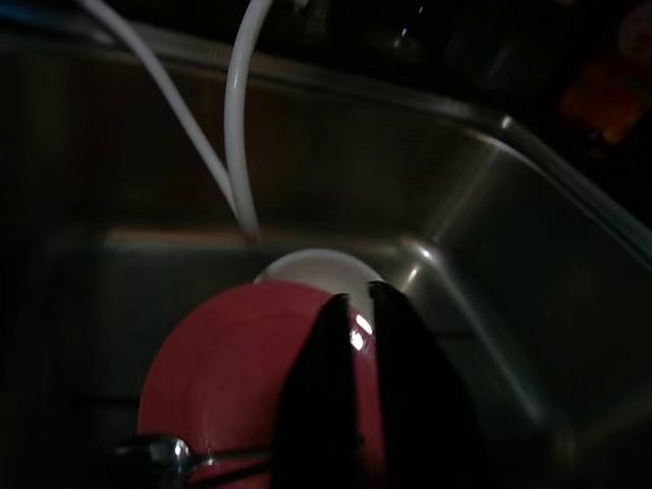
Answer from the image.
Q1. What's the z-distance of the spot at pixel (486,284) from the camera?
A: 3.500 m
B: 0.933 m
C: 0.482 m
D: 1.807 m
A1. C

Q2. Could you estimate how far the red plate at (233,378) is from the camera?
A: 0.273 m
B: 0.154 m
C: 0.852 m
D: 0.482 m
A2. A

Q3. how much deeper in the frame is the white dish at (316,270) than the spot at pixel (161,417)
A: 0.142 m
B: 0.298 m
A3. A

Q4. Of the spot at pixel (513,90) and the spot at pixel (132,46), which one is farther from the camera?
A: the spot at pixel (132,46)
B: the spot at pixel (513,90)
A4. B

Q5. From the camera's point of view, which is nearer: the spot at pixel (485,192) or the spot at pixel (176,391)?
A: the spot at pixel (176,391)
B: the spot at pixel (485,192)
A5. A

Q6. Distance from the white dish at (316,270) to the spot at pixel (485,192)?
A: 0.226 m
B: 0.944 m
C: 0.462 m
A6. A

